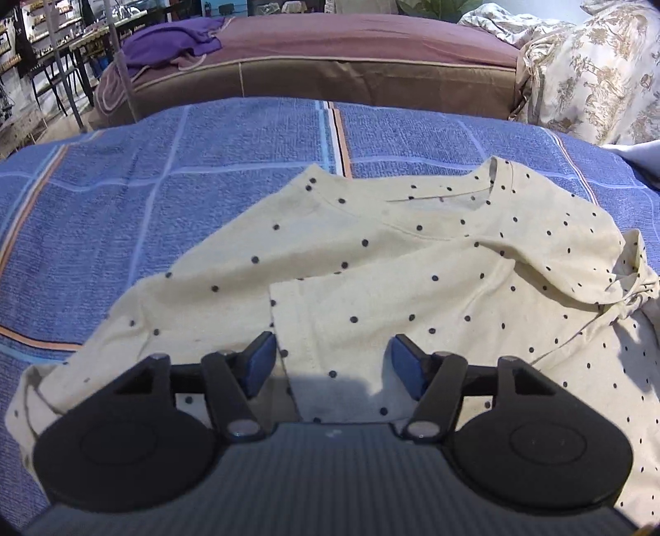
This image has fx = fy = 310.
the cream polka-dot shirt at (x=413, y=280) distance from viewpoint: 17.9 centimeters
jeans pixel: not found
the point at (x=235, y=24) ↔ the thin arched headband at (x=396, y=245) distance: no thin arched headband visible
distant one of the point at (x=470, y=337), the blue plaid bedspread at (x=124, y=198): the blue plaid bedspread at (x=124, y=198)
